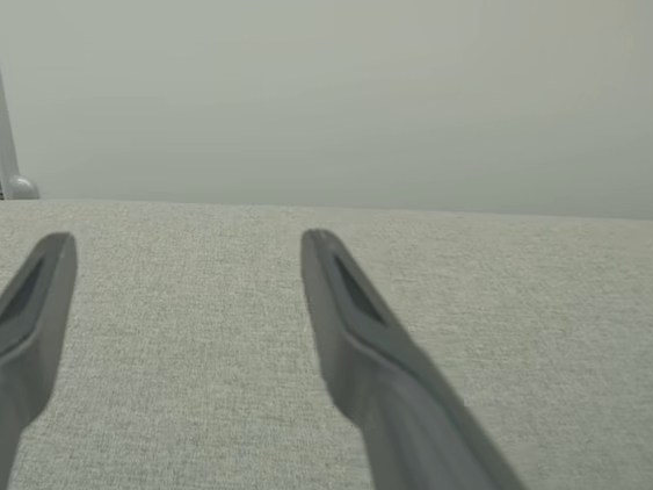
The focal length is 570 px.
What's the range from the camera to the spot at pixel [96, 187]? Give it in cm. It's about 61.1 centimetres away.
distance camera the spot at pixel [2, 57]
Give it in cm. 52.0 centimetres from the camera.
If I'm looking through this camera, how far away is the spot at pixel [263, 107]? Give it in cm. The camera is 56.9 centimetres from the spot at pixel [263, 107].
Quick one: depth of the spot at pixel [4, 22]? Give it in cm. It's 50.0 centimetres away.
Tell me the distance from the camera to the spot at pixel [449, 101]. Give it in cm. 57.8 centimetres or so.
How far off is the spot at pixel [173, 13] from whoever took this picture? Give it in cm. Estimated at 51.0 centimetres.
